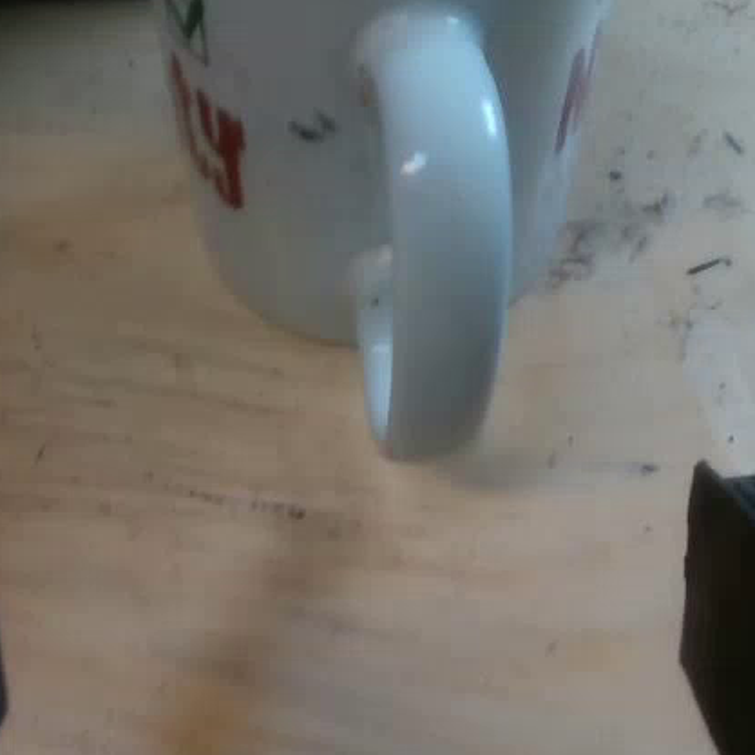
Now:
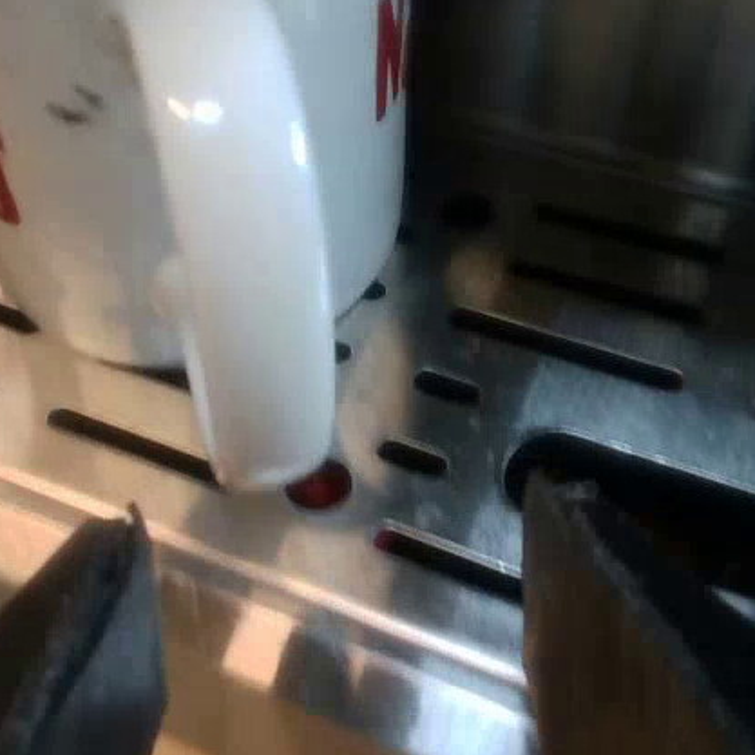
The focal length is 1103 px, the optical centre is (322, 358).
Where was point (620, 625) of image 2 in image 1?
on the gripper
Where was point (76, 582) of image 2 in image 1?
on the gripper
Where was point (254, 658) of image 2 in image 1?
out of view
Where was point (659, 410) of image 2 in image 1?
out of view
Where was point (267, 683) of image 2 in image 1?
out of view
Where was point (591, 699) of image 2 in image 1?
on the gripper
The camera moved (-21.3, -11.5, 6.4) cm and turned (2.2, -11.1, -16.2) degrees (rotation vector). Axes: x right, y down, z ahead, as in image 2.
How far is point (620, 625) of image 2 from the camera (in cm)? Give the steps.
Same point in image 1: it moves with the camera, so can't triangulate
Depth: about 10.1 cm
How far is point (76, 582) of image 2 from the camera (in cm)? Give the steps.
Same point in image 1: it moves with the camera, so can't triangulate
Depth: about 10.2 cm
